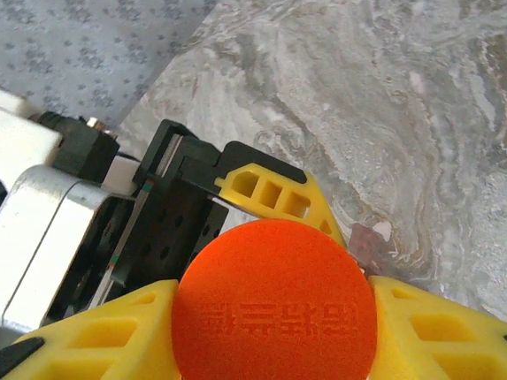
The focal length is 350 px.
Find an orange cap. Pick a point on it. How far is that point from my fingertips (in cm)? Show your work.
Where the fingertips would meet: at (272, 299), depth ≈ 9.3 cm
Orange cap: at (273, 302), depth ≈ 7.9 cm
Ahead = object depth - fingertip depth = 7.9 - 9.3 = -1.4 cm
Right of the fingertips ≈ 0.0 cm
Down from the fingertips ≈ -0.4 cm
Total distance = √(ahead² + right² + down²) = √((-1.4)² + 0.0² + (-0.4)²) = 1.5 cm
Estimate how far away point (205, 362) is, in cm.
7.6
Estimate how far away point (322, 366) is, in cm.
7.6
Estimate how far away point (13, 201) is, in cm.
9.0
